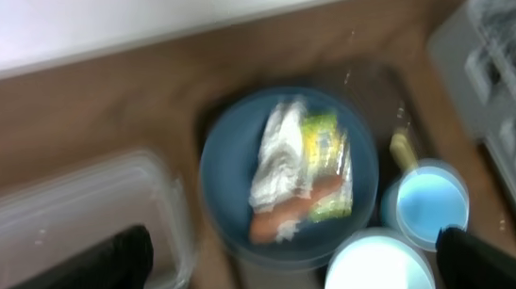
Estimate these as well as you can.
Approaching the light blue cup near (x=426, y=200) to sweep it apart from the sausage near (x=290, y=210): come at it from the right or left, in camera terms?
Answer: left
Would it be false to say the sausage near (x=290, y=210) is to the left of the light blue cup near (x=426, y=200) from the camera's view?
Answer: no
